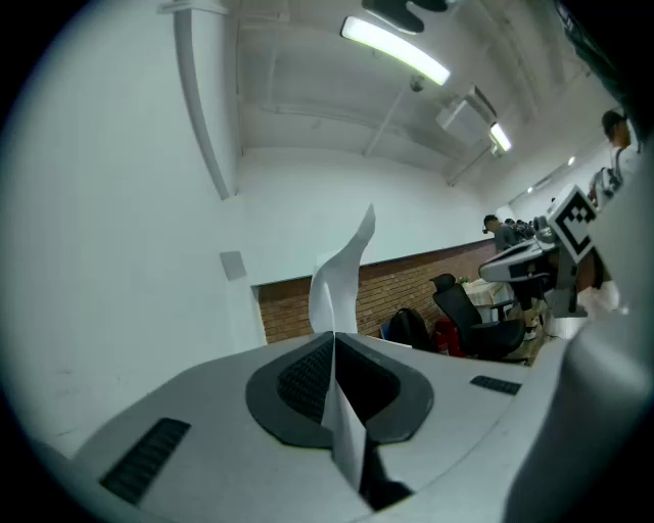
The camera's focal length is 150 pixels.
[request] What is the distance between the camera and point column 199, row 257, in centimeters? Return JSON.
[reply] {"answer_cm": 66.3}
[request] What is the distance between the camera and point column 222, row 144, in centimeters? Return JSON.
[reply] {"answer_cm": 82.2}
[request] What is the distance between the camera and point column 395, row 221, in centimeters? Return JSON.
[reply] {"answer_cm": 174.7}
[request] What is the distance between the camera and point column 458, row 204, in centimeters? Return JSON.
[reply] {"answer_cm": 246.0}
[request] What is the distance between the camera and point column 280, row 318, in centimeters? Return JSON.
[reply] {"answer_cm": 123.8}
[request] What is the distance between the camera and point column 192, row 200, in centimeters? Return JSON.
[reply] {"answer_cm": 60.9}
